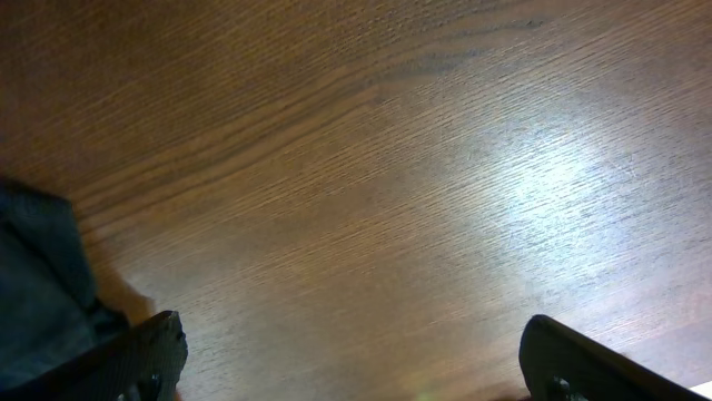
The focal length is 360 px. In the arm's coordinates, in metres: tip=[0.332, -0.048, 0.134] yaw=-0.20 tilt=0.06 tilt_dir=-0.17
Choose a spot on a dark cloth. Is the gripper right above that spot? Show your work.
Dark cloth: pixel (56, 318)
Spot straight below the gripper: (339, 159)
Offset right in the picture ~ -0.210 m
Offset up in the picture ~ -0.117 m
Picture right, in the arm's axes = (cos(yaw), sin(yaw)) = (cos(-0.20), sin(-0.20)) = (0.980, -0.199)
Picture up, in the arm's axes = (-sin(yaw), cos(yaw)) = (0.199, 0.980)
Move = offset right * picture right + offset up * picture up = -0.210 * (0.980, -0.199) + (-0.117) * (0.199, 0.980) = (-0.229, -0.073) m
Target = tip + move = (0.332, -0.048) + (-0.229, -0.073) = (0.103, -0.121) m
Length of the move = sqrt((-0.229)**2 + (-0.073)**2) = 0.240 m
Lined up (within 0.02 m)? 0.240 >= 0.02, so no
